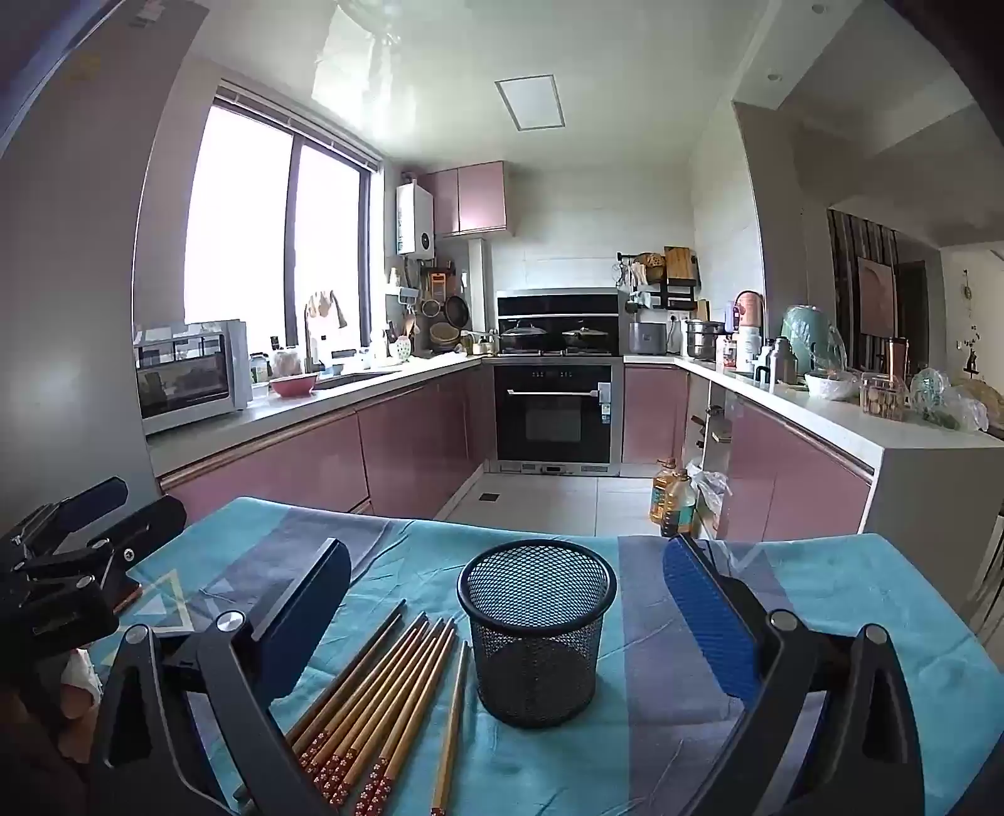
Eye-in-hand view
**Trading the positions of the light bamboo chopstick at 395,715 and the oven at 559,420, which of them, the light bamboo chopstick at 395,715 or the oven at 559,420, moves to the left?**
the oven

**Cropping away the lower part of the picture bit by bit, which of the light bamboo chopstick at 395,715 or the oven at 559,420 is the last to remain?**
the oven

